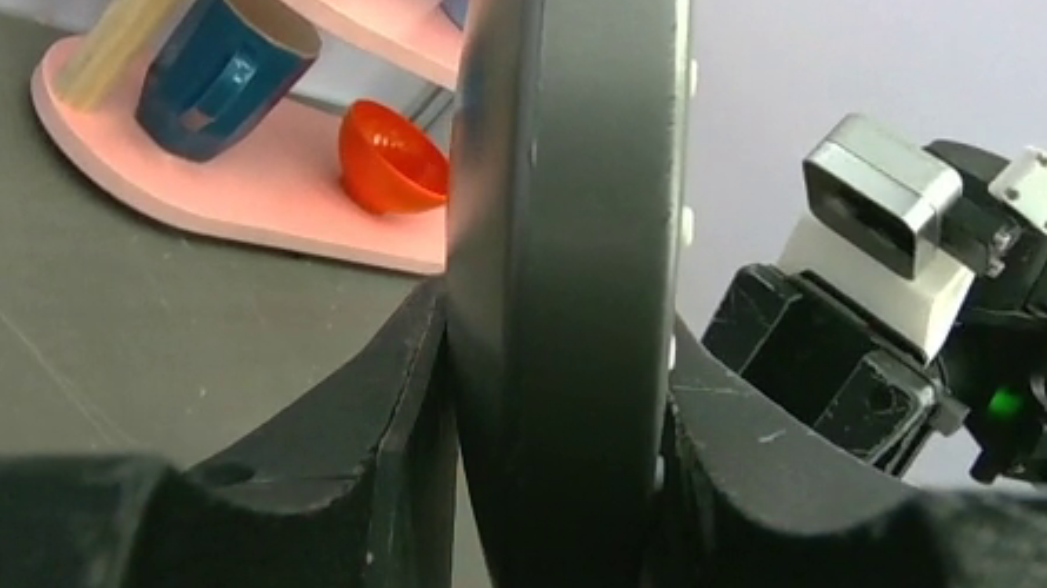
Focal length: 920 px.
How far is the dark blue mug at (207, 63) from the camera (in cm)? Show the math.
Actual size ≈ 7.5 cm
Edges: (173, 36), (269, 112)
Apparent size = √((269 − 173)² + (112 − 36)²) = 122 px
Distance = focal length × actual size / apparent size = 920 × 7.5 / 122 = 56.6 cm
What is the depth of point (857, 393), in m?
0.28
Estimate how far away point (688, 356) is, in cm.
10.8
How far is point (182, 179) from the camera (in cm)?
59.6
